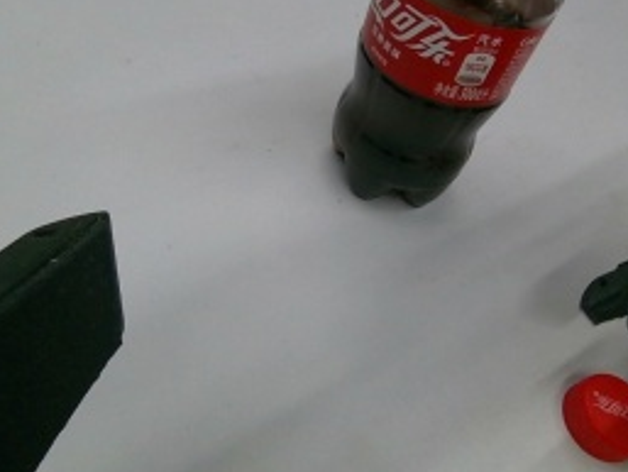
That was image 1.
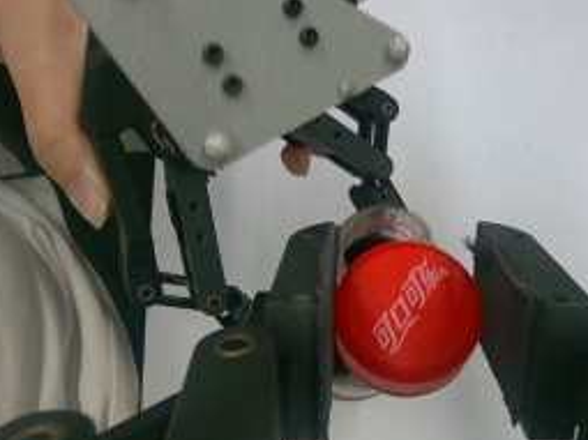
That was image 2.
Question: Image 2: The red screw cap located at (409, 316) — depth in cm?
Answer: 8.7 cm, roughly.

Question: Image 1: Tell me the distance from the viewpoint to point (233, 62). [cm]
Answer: That's 27.3 cm.

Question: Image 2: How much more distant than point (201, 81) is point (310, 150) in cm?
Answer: 9.7 cm.

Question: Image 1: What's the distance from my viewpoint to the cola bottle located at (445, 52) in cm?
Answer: Around 17.1 cm.

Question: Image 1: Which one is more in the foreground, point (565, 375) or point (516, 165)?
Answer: Point (565, 375) is in front.

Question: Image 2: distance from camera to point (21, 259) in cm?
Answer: Close to 35.9 cm.

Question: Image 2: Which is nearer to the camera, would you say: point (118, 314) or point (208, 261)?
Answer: Point (208, 261), it seems.

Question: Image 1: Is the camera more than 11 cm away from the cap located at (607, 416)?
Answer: yes

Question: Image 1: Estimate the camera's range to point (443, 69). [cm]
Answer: About 17.6 cm.

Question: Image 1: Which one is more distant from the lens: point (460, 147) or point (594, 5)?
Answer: Point (594, 5) is deeper.

